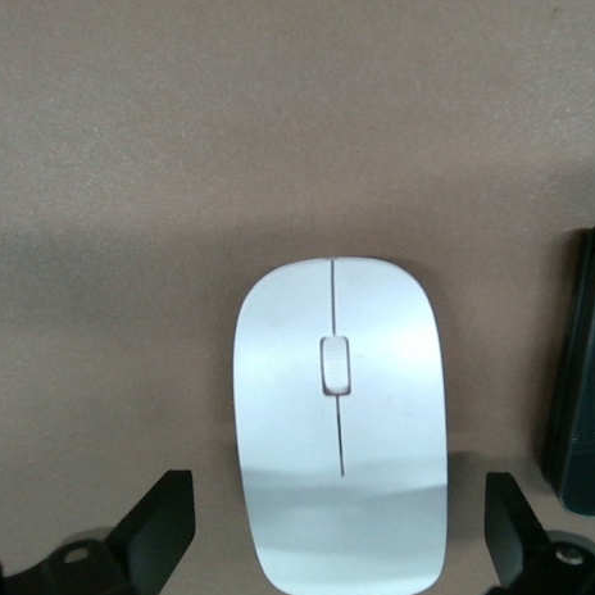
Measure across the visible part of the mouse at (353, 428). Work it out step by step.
True size ~ 5.7 cm
Endpoints: (237, 435), (445, 424)
Size in the image = sqrt((445 - 237)**2 + (435 - 424)**2) = 208 px
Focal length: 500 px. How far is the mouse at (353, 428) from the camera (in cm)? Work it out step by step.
Distance from the camera = focal length * true size / size in the image = 500 * 5.7 / 208 = 13.7 cm
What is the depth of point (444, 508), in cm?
13.8
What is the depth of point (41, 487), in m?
0.161
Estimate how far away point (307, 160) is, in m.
0.137
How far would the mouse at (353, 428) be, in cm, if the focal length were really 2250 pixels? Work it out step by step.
Distance from the camera = focal length * true size / size in the image = 2250 * 5.7 / 208 = 61.7 cm
